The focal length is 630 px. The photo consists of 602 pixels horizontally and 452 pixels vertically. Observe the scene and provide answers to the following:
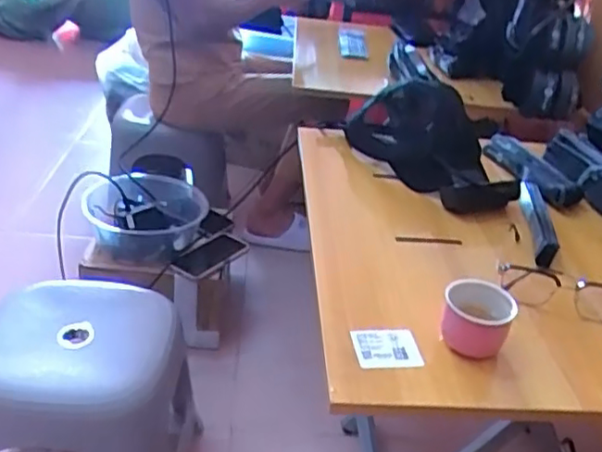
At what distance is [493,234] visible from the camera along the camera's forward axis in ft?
2.555

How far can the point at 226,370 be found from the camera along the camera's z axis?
1.174 m

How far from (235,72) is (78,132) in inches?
35.79

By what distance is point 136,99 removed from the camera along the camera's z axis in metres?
1.691

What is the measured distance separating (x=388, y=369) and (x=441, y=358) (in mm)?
59

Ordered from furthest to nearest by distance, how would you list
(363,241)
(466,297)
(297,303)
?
(297,303) > (363,241) > (466,297)

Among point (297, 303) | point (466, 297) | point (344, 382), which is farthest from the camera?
point (297, 303)

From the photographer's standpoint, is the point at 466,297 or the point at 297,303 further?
the point at 297,303

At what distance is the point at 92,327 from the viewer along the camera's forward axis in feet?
2.869

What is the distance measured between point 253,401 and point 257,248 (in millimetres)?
518

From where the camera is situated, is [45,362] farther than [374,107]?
No

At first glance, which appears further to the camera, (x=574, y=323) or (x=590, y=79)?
(x=590, y=79)

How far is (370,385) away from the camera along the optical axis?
0.545 meters

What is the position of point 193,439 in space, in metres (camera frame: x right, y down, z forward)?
(-0.195, 0.385, 1.133)

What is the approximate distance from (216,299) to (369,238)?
0.510m

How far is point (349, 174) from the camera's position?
91.3 centimetres

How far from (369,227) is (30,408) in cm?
46.8

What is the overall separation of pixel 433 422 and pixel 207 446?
411mm

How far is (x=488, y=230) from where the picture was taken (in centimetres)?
78.2

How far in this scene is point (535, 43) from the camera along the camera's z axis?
3.833ft

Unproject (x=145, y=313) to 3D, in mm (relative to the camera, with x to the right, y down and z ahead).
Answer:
(-224, 127, 907)

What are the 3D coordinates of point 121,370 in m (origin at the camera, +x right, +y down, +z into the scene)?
(-0.232, 0.188, 0.814)

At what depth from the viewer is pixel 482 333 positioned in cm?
56.7
